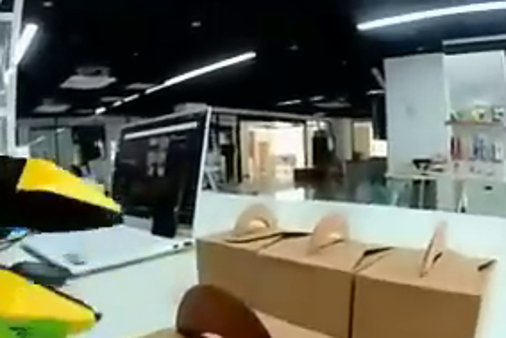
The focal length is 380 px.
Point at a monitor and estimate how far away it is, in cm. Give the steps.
Location: (158, 176)
Edges: (150, 227), (166, 117)
Size in pixels = √((166 − 150)² + (227 − 117)²) = 111 px
True size ≈ 23.8 cm
Distance = focal length × true size ÷ size in pixels = 380 × 23.8 ÷ 111 = 81.5 cm
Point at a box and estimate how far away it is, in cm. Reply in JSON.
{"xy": [419, 301], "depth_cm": 22.9}
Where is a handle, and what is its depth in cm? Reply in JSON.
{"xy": [210, 312], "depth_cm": 16.0}
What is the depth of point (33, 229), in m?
0.153
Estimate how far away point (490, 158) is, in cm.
312.4
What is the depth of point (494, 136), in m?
3.098
